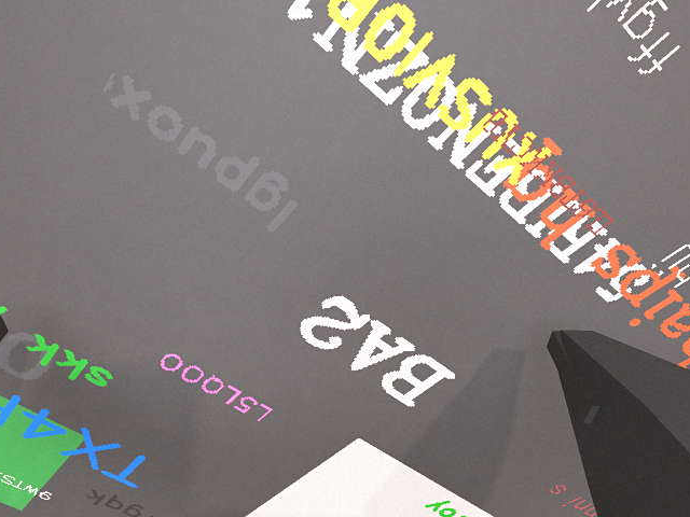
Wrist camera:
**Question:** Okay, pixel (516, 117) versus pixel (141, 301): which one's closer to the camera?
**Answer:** pixel (516, 117)

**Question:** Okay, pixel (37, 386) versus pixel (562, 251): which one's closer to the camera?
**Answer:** pixel (562, 251)

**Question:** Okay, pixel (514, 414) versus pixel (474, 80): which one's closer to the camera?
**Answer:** pixel (474, 80)

